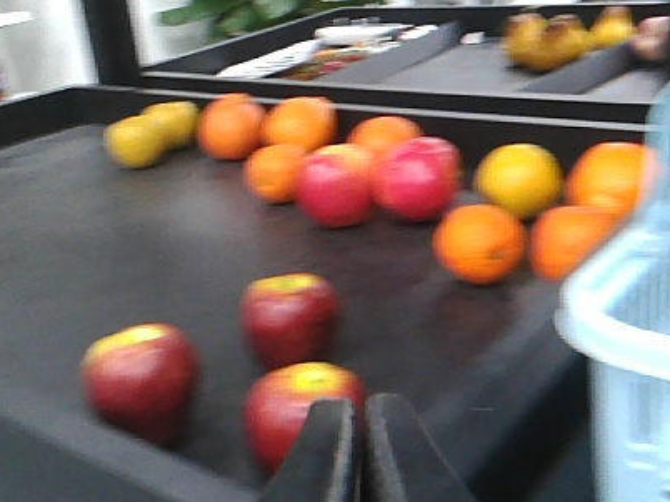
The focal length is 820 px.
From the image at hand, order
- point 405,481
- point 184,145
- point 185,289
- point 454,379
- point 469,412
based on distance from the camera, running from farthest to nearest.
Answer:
point 184,145 → point 185,289 → point 454,379 → point 469,412 → point 405,481

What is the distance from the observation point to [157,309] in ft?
2.62

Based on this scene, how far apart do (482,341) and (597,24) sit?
49.75 inches

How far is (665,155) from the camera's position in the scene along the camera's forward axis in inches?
17.77

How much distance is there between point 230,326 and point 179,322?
53 millimetres

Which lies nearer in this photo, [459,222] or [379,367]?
[379,367]

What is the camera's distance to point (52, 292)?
2.835 feet

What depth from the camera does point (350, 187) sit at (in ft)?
2.97

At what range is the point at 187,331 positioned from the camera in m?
0.75

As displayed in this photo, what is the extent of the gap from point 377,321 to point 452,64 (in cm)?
110.5

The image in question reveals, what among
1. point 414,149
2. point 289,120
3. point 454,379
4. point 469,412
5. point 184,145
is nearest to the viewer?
point 469,412

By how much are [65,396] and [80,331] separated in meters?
0.11

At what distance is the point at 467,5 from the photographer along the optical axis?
1939mm

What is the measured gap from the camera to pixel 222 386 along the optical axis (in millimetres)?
656

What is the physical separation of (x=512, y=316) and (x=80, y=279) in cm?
46.2

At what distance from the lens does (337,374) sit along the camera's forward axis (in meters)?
0.51

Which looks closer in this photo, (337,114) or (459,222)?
(459,222)

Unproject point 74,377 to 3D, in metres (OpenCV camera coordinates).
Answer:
(-0.217, 0.106, 0.695)

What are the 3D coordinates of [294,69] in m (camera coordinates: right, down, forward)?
(-0.083, -0.368, 1.672)

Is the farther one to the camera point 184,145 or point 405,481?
point 184,145

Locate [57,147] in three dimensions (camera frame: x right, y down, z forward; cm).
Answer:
(-47.8, -17.8, 143.8)

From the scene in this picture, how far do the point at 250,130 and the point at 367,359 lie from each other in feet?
2.10

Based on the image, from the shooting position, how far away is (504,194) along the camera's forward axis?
87.2 centimetres
